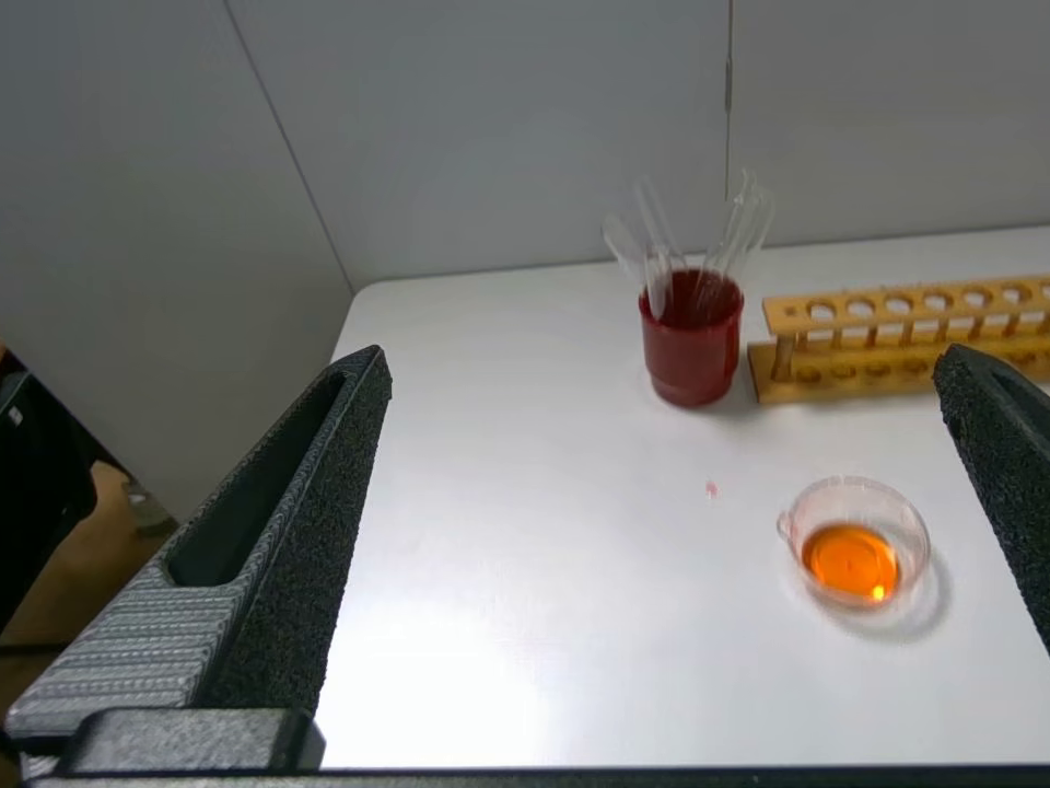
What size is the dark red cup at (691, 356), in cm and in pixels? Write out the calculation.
Real size: about 11.1 cm
Opposite edges: (691, 270), (691, 406)
Size in the image = 406 - 270 = 136 px
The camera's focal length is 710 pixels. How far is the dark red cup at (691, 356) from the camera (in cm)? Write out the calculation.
Distance = focal length * real size / size in the image = 710 * 11.1 / 136 = 57.9 cm
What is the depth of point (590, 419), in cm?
59.1
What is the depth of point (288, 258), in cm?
75.0
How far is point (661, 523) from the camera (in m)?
0.52
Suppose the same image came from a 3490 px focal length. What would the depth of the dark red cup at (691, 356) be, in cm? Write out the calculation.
Distance = focal length * real size / size in the image = 3490 * 11.1 / 136 = 284.8 cm
